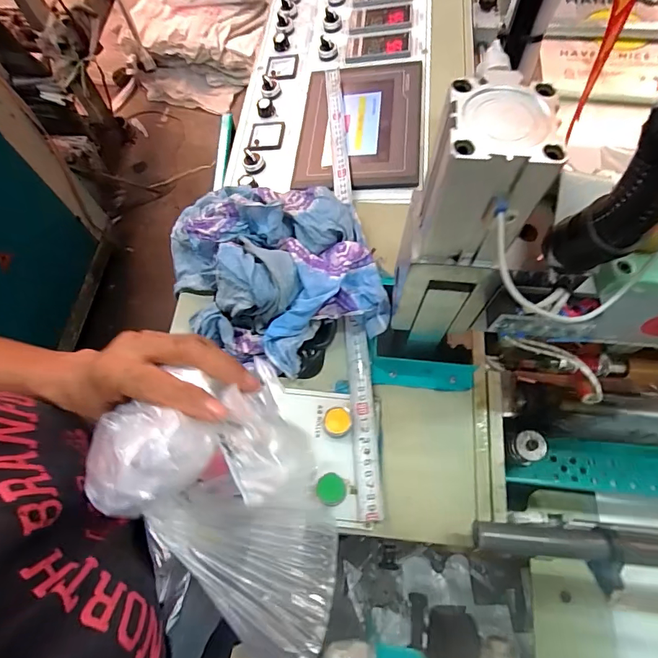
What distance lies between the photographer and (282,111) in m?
0.618

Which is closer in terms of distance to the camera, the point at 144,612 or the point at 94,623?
the point at 94,623

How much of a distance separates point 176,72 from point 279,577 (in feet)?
7.942

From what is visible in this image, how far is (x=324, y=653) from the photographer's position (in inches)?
11.30

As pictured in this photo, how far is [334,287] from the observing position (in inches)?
16.21

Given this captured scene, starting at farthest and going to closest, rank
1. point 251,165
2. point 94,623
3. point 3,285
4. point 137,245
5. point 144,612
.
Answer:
point 137,245 > point 3,285 > point 251,165 > point 144,612 > point 94,623

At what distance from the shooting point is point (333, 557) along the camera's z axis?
33.3 cm

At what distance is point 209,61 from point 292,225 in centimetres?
209.6

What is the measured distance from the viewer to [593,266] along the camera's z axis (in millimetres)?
237

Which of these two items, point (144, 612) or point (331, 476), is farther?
point (331, 476)

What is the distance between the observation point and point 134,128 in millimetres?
2002

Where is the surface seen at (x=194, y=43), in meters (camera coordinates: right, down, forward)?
(-0.660, -1.401, 2.055)

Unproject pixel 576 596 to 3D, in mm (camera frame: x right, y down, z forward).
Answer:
(261, 283, 443)

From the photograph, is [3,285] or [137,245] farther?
[137,245]

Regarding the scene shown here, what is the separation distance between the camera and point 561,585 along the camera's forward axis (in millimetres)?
450

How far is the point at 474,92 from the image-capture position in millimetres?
203

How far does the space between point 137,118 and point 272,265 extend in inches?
81.98

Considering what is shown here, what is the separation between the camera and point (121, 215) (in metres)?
1.830

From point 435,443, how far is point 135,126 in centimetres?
220.3

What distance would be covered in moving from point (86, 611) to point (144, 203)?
187.1 cm

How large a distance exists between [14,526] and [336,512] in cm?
23.6

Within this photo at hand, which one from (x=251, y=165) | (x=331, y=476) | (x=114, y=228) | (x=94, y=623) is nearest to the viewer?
(x=94, y=623)

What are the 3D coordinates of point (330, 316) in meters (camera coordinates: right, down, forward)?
(0.002, -0.012, 0.430)
